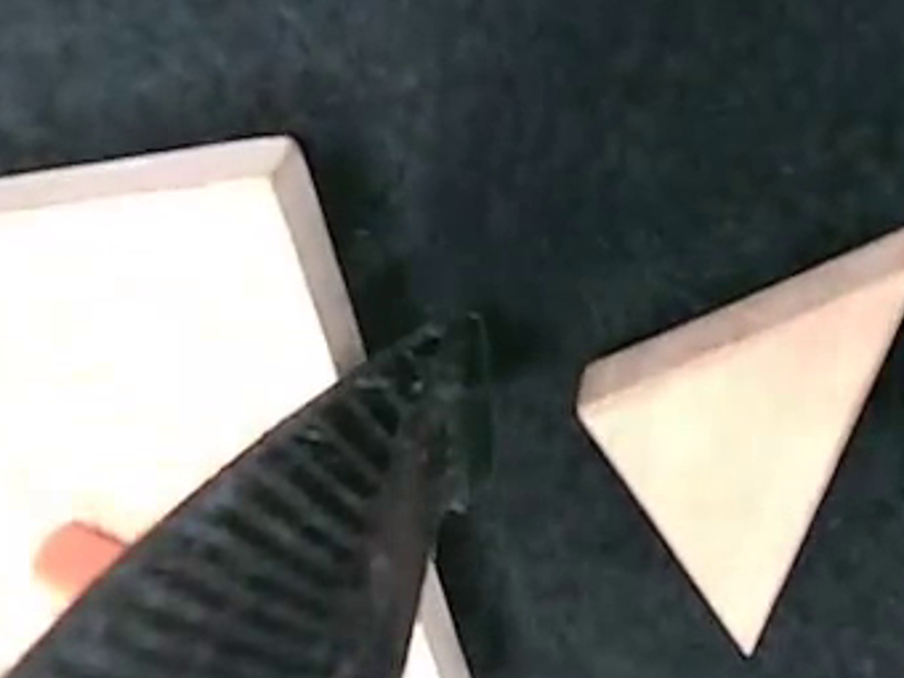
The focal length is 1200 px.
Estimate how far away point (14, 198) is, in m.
0.107
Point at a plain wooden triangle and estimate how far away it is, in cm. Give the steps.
Pixel: (721, 418)
Edge pixels: (626, 349), (841, 446)
Apparent size = √((841 - 626)² + (446 - 349)²) = 236 px
Actual size ≈ 2.3 cm
Depth = focal length × actual size / apparent size = 1200 × 2.3 / 236 = 11.7 cm
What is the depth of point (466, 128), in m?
0.107
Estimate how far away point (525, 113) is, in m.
0.106
